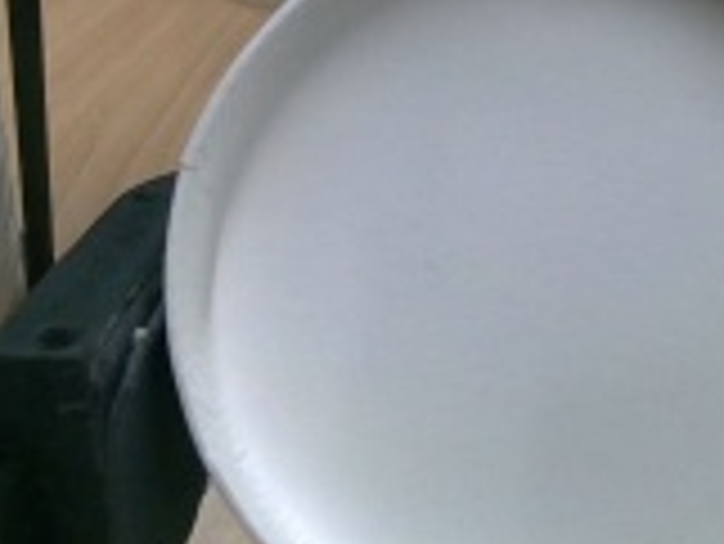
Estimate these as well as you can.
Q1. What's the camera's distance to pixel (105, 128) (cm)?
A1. 33.9 centimeters.

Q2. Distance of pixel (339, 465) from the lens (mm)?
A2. 80 millimeters.

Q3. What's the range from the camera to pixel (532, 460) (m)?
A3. 0.079 meters.

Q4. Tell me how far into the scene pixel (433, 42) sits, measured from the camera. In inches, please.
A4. 3.1 inches.

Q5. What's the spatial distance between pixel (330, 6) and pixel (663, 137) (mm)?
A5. 29 millimeters.

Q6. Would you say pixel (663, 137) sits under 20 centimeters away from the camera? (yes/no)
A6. Yes.

